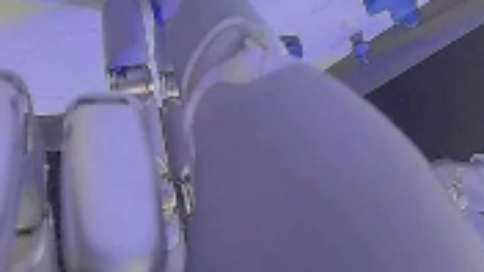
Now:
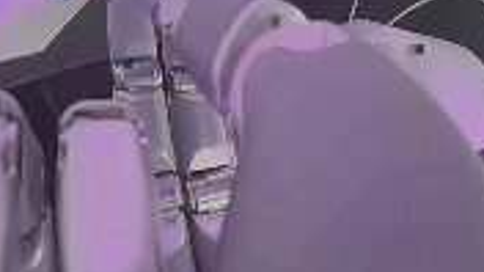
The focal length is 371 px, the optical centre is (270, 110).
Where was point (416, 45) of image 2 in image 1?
out of view
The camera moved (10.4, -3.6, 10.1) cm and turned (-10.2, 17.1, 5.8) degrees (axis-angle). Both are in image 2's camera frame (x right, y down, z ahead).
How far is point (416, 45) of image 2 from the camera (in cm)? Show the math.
Same point in image 1: out of view, so can't triangulate
Estimated depth ≈ 34.1 cm
